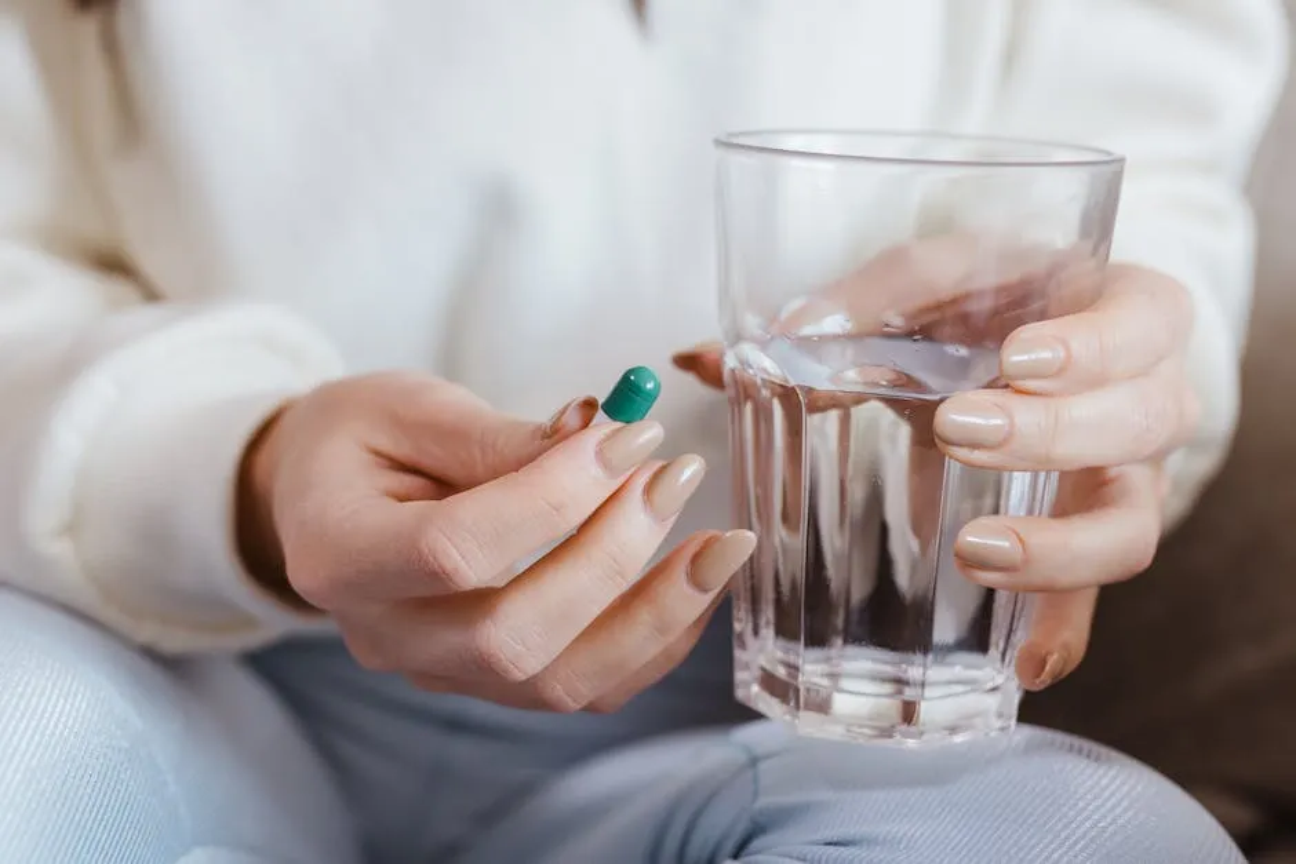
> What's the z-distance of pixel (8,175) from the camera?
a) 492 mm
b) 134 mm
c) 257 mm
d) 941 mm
a)
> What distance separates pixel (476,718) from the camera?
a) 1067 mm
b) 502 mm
b)
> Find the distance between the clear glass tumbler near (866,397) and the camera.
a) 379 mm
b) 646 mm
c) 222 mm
a)
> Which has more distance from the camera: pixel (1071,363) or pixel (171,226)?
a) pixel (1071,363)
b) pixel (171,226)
b)
